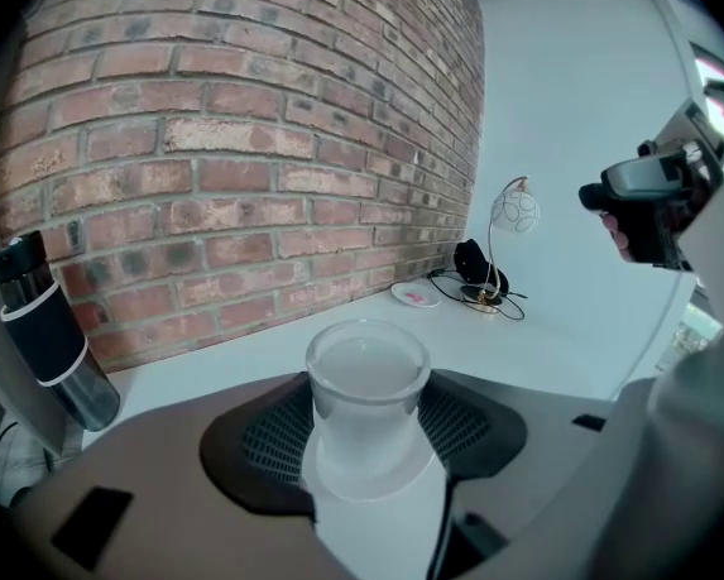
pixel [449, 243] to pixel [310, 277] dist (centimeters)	67.4
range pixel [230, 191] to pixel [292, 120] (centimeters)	15.3
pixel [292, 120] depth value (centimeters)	23.6
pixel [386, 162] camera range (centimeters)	39.7
